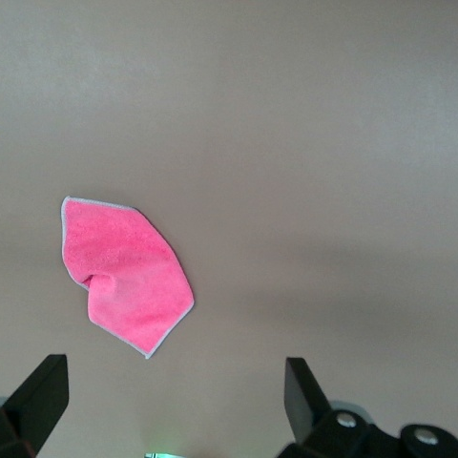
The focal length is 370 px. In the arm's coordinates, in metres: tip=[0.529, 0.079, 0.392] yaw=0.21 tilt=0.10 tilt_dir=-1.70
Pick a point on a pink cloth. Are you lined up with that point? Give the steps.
Pink cloth: pixel (116, 255)
Spot straight below the gripper: (203, 216)
Gap right in the picture ≈ -0.130 m
Gap up in the picture ≈ -0.058 m
Picture right, in the arm's axes = (cos(yaw), sin(yaw)) = (cos(0.21), sin(0.21)) = (0.978, 0.208)
Picture up, in the arm's axes = (-sin(yaw), cos(yaw)) = (-0.208, 0.978)
Move = gap right * picture right + gap up * picture up = -0.130 * (0.978, 0.208) + (-0.058) * (-0.208, 0.978) = (-0.115, -0.084) m
New position = tip + move = (0.529, 0.079) + (-0.115, -0.084) = (0.414, -0.005) m
Distance to move = sqrt((-0.115)^2 + (-0.084)^2) = 0.142 m
Lined up (within 0.02 m)? 0.142 >= 0.02, so no
